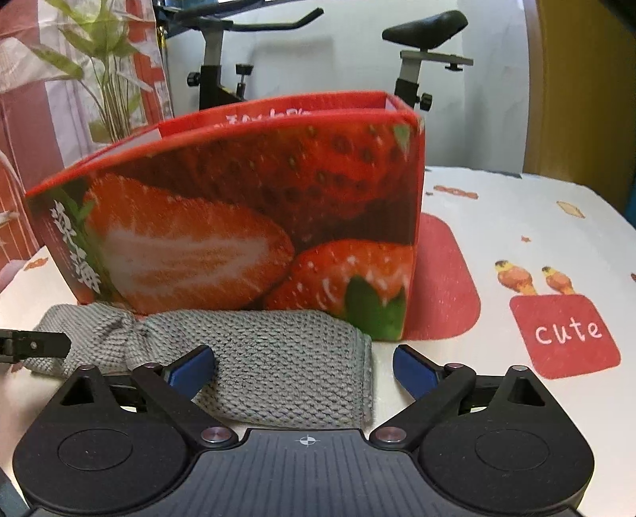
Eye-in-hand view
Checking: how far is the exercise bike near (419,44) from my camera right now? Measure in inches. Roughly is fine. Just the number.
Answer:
21
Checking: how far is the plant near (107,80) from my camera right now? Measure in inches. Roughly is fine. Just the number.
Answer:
18
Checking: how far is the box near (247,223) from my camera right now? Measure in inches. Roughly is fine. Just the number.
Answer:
6
